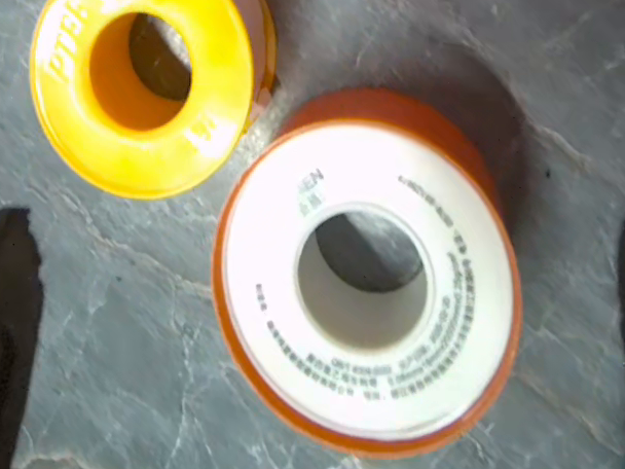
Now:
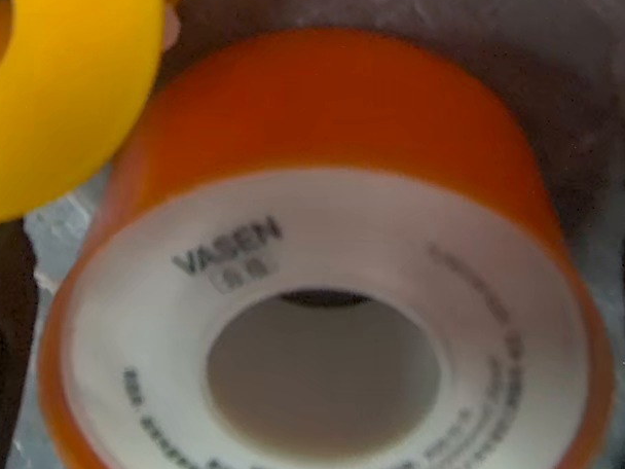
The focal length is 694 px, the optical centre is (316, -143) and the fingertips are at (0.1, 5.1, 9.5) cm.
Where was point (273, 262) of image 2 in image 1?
[322, 196]
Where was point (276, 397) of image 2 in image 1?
[340, 308]
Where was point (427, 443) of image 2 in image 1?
[429, 330]
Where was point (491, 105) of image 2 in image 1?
[443, 121]
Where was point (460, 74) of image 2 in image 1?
[423, 106]
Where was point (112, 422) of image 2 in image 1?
[251, 322]
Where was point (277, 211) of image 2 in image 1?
[319, 163]
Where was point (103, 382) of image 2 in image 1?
[244, 292]
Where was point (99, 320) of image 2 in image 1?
[238, 248]
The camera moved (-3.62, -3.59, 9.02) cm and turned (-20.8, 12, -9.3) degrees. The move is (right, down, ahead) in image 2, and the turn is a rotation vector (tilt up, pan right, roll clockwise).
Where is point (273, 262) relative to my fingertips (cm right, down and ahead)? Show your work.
Match in image 1: (322, 196)
Lens distortion: small
Corrected for the turn = (322, 196) rotated by (20.8, -12, 9.3) degrees = (149, -89)
Shift in y = -89 - 262 = -351 px
Pixels from centre = -89 - (-143) = 54 px
Depth = (focal length * move down - pixels from centre * move ahead) / shift = (694 * (-3.59) - 54 * 9.02) / (-351) = (-2491.46 - 487.08) / (-351) = -2978.54 / (-351) = 8.5 cm
Right of the camera ~ -0.5 cm
Down from the camera ~ 4.6 cm
Offset = (right, down, depth) - fingertips = (-0.5, 4.6, 8.5) - (0.1, 5.1, 9.5) = (-0.6, -0.5, -1.0) cm
If I closed now, would that point be between the fingertips? yes
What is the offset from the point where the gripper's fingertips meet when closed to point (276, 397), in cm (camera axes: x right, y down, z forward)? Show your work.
Match in image 1: (340, 308)
Lens distortion: small
Corrected for the turn = (340, 308) rotated by (20.8, -12, 9.3) degrees = (154, 1)
Shift in y = 1 - 397 = -396 px
Pixels from centre = 1 - (-143) = 144 px
Depth = (focal length * move down - pixels from centre * move ahead) / shift = (694 * (-3.59) - 144 * 9.02) / (-396) = (-2491.46 - 1298.88) / (-396) = -3790.34 / (-396) = 9.6 cm
Right of the camera ~ -0.6 cm
Down from the camera ~ 7.0 cm
Offset = (right, down, depth) - fingertips = (-0.6, 7.0, 9.6) - (0.1, 5.1, 9.5) = (-0.7, 1.9, 0.1) cm
If I closed now, would that point be between the fingertips? maybe
